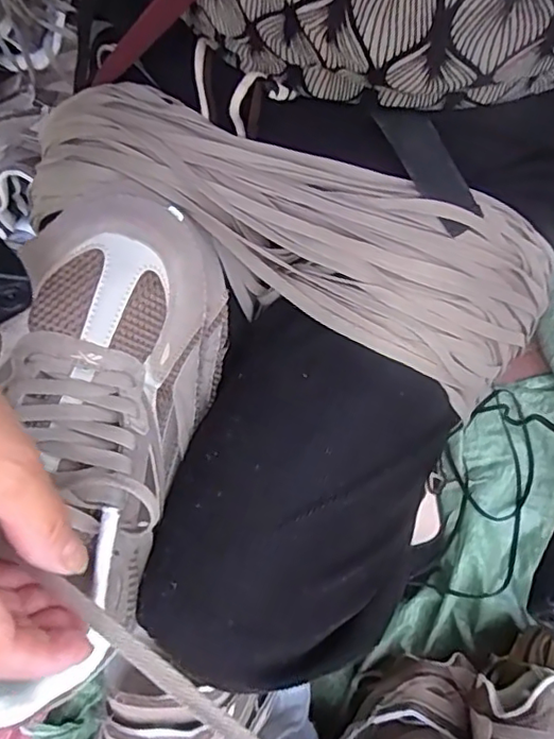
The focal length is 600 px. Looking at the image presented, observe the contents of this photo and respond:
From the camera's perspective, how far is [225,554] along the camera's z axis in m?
0.287

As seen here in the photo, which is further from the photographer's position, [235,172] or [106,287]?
[235,172]

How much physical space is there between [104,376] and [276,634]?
14.9 centimetres

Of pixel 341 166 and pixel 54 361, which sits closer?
pixel 54 361

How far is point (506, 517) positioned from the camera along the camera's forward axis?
74.9 cm

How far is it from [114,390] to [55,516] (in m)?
0.088

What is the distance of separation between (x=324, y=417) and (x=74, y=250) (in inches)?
6.00

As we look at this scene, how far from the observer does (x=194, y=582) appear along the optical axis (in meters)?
0.287

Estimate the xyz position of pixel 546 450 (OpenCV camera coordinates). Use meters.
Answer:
(0.351, 0.106, 0.768)

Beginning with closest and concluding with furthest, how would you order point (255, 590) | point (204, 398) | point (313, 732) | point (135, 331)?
1. point (255, 590)
2. point (135, 331)
3. point (204, 398)
4. point (313, 732)

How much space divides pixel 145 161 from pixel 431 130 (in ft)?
0.523

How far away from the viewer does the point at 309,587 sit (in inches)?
11.45

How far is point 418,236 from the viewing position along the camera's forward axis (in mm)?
325

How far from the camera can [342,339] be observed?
321mm

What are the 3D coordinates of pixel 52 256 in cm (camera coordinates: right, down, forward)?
(-11.4, -5.8, 30.7)

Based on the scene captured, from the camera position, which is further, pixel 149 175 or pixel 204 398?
pixel 204 398

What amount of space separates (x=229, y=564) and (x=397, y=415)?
0.112 m

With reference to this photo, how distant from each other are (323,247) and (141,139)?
0.393 ft

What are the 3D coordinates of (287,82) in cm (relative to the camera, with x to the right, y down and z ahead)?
(0.5, -14.9, 30.2)

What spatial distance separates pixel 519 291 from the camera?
0.353 meters

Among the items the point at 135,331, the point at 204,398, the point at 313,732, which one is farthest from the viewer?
the point at 313,732

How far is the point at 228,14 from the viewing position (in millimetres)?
257

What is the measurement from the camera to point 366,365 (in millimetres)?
317
